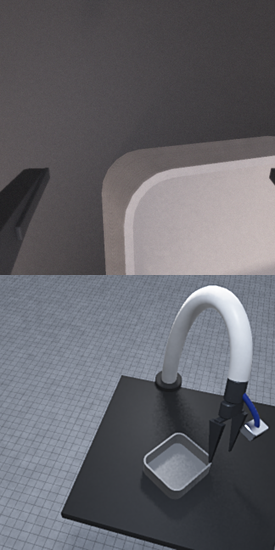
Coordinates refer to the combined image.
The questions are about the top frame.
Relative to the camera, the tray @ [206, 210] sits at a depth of 8.6 inches.
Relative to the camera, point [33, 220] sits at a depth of 7.2 inches.
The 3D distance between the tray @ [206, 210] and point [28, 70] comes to 5.8 inches.
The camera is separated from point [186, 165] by 6.2 inches.
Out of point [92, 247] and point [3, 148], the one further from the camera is point [92, 247].
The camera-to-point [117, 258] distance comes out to 6.6 inches.
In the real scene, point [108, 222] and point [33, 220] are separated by 1.7 inches, point to point.
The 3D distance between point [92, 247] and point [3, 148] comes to 3.2 inches.
